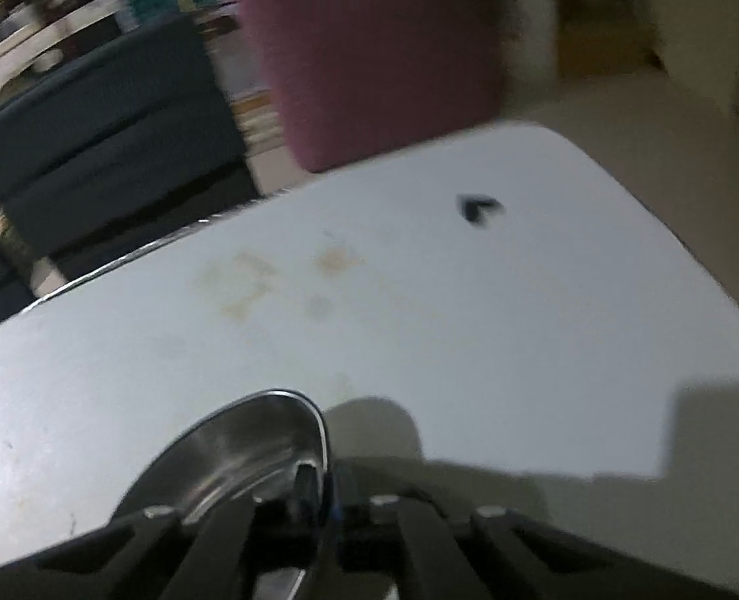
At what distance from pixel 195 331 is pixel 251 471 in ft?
0.414

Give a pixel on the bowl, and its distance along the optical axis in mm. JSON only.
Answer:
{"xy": [240, 452], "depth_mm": 183}

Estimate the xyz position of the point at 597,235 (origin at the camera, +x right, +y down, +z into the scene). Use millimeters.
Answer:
(138, -42, 276)

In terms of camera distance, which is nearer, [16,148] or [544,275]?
[544,275]

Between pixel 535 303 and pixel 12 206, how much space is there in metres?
0.718

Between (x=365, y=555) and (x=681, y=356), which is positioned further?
(x=681, y=356)

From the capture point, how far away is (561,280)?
259 millimetres

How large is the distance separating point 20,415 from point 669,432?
384 mm

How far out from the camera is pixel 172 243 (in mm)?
344

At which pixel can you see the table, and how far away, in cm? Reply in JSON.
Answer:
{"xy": [458, 312], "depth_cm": 25.7}

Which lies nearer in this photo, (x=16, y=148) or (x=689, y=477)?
(x=689, y=477)

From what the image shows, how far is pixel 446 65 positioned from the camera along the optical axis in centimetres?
156.0

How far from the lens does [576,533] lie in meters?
0.174

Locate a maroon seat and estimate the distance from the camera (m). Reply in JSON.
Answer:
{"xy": [380, 42], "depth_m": 1.432}

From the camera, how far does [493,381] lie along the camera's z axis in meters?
0.227

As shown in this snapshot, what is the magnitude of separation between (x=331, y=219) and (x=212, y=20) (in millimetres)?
1519

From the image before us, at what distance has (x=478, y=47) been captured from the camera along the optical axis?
157.5cm

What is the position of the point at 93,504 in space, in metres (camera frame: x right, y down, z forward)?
(-0.148, 0.107, 0.217)

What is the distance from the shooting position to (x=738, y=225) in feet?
3.994

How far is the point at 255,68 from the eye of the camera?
1.705 meters
